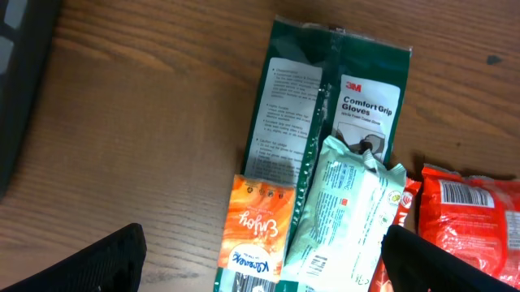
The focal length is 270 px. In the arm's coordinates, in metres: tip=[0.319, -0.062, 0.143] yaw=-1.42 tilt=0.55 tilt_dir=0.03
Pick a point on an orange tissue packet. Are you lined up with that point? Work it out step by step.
Orange tissue packet: at (257, 225)
Where the gripper would land: (250, 203)
Offset right in the image: about 0.006 m
Offset up in the image: about -0.017 m
Image right, in the arm's axes = (cos(yaw), sin(yaw)) = (cos(-1.42), sin(-1.42)) = (0.150, -0.989)
Image up, in the arm's axes = (-sin(yaw), cos(yaw)) = (0.989, 0.150)
Move = offset right * image right + offset up * image up = 0.006 * (0.150, -0.989) + (-0.017) * (0.989, 0.150) = (-0.016, -0.008) m
New position = tip + move = (0.319, -0.062) + (-0.016, -0.008) = (0.303, -0.070) m
Length of the move = sqrt((-0.016)^2 + (-0.008)^2) = 0.018 m
Lined up (within 0.02 m)? 0.018 < 0.02, so yes
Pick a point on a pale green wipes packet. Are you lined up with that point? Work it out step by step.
Pale green wipes packet: at (356, 190)
Where the gripper would land: (250, 203)
Offset right in the image: about 0.085 m
Offset up in the image: about 0.009 m
Image right, in the arm's axes = (cos(yaw), sin(yaw)) = (cos(-1.42), sin(-1.42)) = (0.150, -0.989)
Image up, in the arm's axes = (-sin(yaw), cos(yaw)) = (0.989, 0.150)
Move = offset right * image right + offset up * image up = 0.085 * (0.150, -0.989) + 0.009 * (0.989, 0.150) = (0.022, -0.083) m
New position = tip + move = (0.319, -0.062) + (0.022, -0.083) = (0.341, -0.145) m
Length of the move = sqrt(0.022^2 + (-0.083)^2) = 0.086 m
Lined up (within 0.02 m)? 0.086 >= 0.02, so no
